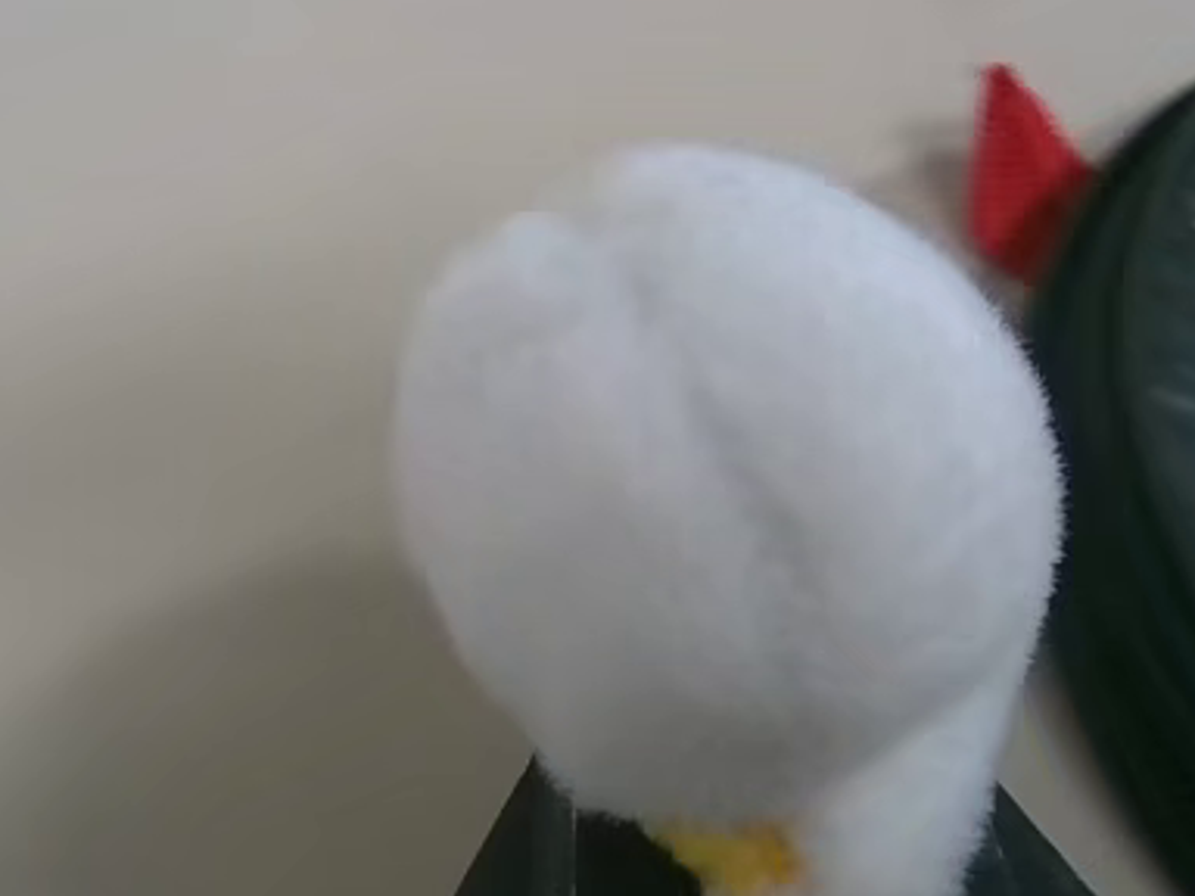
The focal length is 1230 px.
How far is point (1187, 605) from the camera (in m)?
0.122
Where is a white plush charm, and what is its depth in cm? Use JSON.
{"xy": [732, 477], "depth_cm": 5.6}
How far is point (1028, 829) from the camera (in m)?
0.070
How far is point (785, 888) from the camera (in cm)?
6.2
